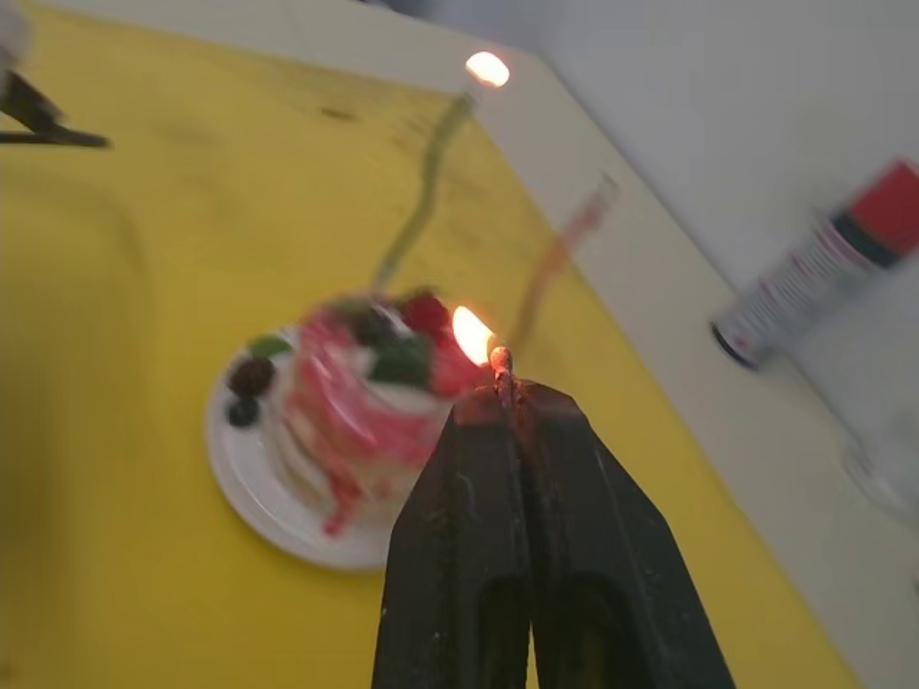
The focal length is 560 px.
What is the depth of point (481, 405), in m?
0.083
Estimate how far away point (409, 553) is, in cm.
6.3
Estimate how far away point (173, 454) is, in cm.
22.4
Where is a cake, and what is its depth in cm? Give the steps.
Location: (378, 372)
Endpoints: (300, 496), (428, 291)
Size in pixels = sqrt((428 - 300)**2 + (496 - 291)**2) = 242 px
Actual size ~ 9.3 cm
Distance = focal length * actual size / size in pixels = 560 * 9.3 / 242 = 21.5 cm
